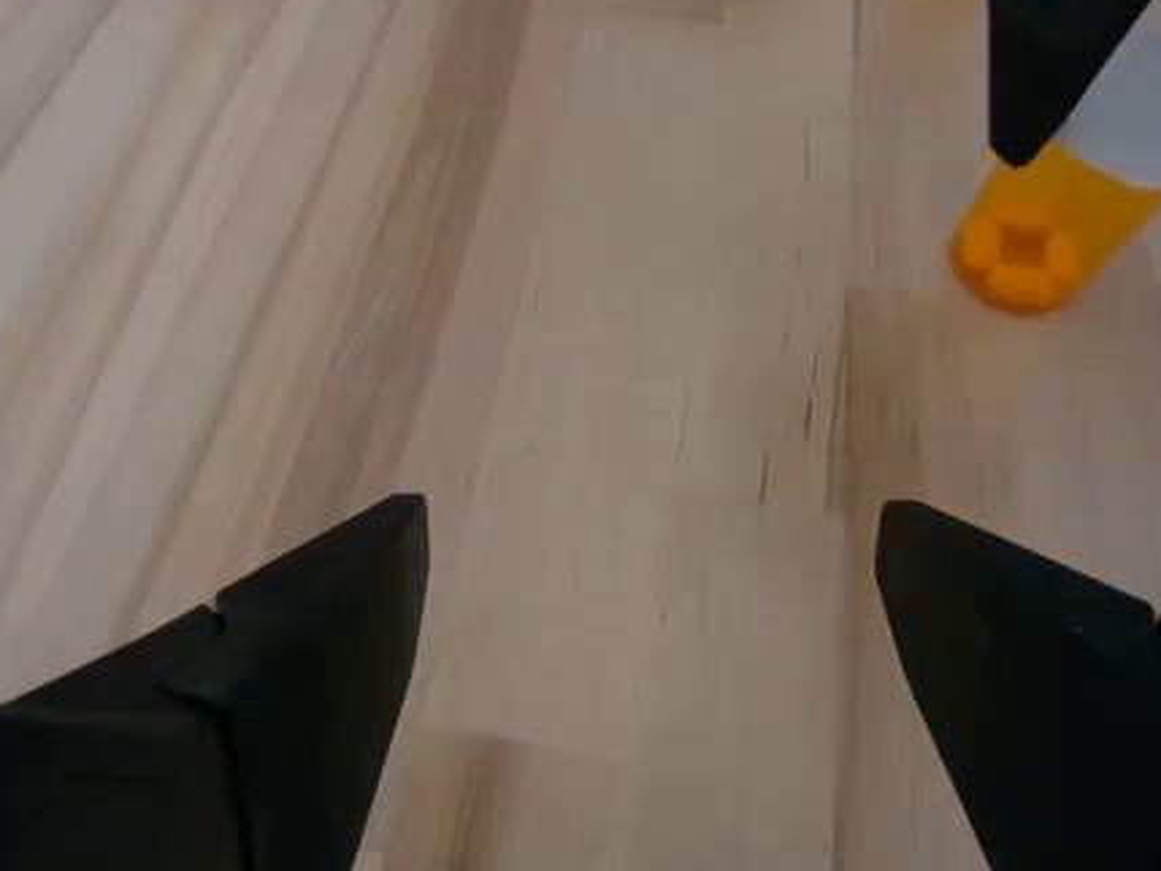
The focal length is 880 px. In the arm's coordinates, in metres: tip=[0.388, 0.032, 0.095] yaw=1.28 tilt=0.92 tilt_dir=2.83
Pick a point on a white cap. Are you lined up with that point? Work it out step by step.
White cap: pixel (1154, 128)
Spot straight below the gripper: (624, 730)
Offset right in the image ~ 0.122 m
Offset up in the image ~ 0.119 m
Image right, in the arm's axes = (cos(yaw), sin(yaw)) = (cos(1.28), sin(1.28)) = (0.287, 0.958)
Image up, in the arm's axes = (-sin(yaw), cos(yaw)) = (-0.958, 0.287)
Move = offset right * image right + offset up * image up = 0.122 * (0.287, 0.958) + 0.119 * (-0.958, 0.287) = (-0.079, 0.151) m
Goal = tip + move = (0.388, 0.032) + (-0.079, 0.151) = (0.309, 0.183) m
Length of the move = sqrt((-0.079)**2 + 0.151**2) = 0.170 m
Lined up (within 0.02 m)? 0.170 >= 0.02, so no
